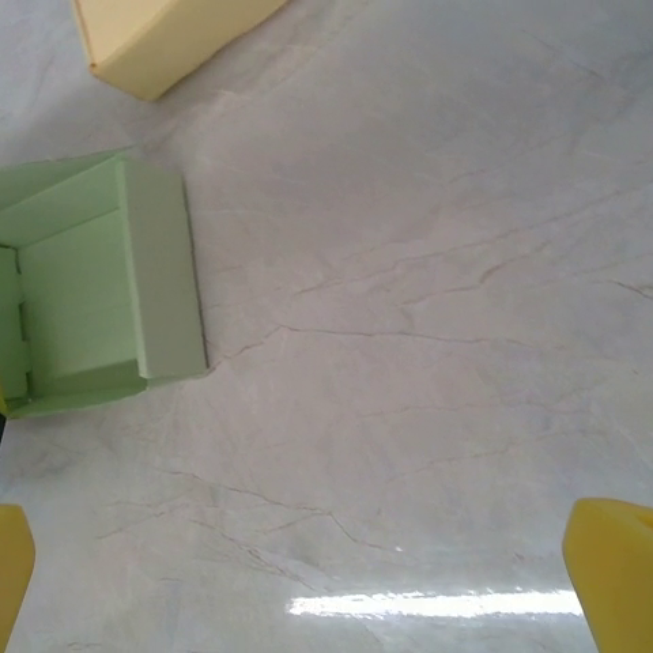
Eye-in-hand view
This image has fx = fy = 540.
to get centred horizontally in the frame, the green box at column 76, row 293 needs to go right.
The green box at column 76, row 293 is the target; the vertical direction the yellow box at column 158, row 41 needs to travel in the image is down.
